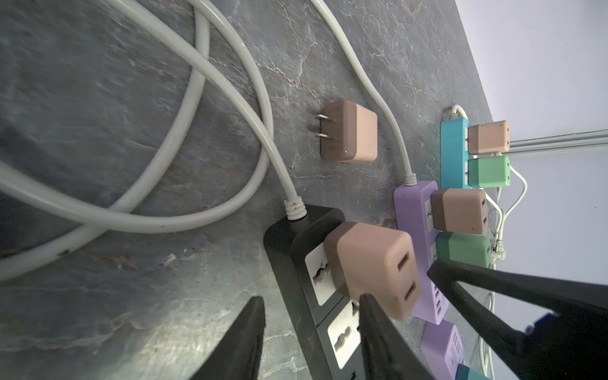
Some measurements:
Assuming camera axes x right, y down, z forward, what's the position vector of the strip with respect to the gripper fingertips, in mm?
Answer: (-6, -4, 28)
Give me the position of the plug, taking the gripper's closed fingertip point as the reference, in mm along the camera axes (x right, y down, z forward).
Answer: (33, -13, 14)
